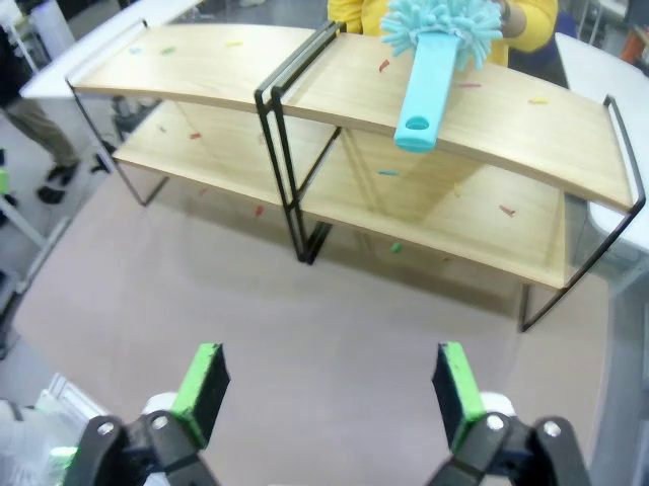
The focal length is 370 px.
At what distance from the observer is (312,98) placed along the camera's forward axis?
14.70 inches

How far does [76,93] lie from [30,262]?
194.2cm

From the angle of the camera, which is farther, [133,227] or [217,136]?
[133,227]

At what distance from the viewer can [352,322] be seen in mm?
593

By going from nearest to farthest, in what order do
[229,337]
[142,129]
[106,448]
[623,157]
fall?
[106,448], [623,157], [229,337], [142,129]

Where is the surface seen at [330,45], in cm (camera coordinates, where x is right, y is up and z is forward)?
(0.7, 27.5, 43.8)

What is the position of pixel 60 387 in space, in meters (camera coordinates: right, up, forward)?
(-0.666, -0.346, 0.708)

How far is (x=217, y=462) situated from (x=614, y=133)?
722 mm

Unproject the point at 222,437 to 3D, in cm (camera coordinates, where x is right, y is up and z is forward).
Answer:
(-16.0, -29.5, 50.9)

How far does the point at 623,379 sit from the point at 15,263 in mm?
3303

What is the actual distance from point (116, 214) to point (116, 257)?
128 mm

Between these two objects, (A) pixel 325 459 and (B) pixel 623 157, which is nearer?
(B) pixel 623 157

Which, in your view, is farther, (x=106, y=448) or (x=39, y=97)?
(x=39, y=97)

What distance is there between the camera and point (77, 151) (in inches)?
88.46

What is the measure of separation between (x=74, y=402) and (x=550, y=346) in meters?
1.00

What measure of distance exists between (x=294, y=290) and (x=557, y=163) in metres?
0.46

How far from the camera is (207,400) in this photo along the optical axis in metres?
0.11

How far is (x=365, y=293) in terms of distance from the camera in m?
0.62

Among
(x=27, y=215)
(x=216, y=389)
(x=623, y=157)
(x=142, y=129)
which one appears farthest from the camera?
(x=27, y=215)

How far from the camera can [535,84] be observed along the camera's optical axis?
1.256 feet

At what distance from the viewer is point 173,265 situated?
679 millimetres

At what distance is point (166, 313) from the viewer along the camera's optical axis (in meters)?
0.63

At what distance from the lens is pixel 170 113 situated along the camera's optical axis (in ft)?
2.25
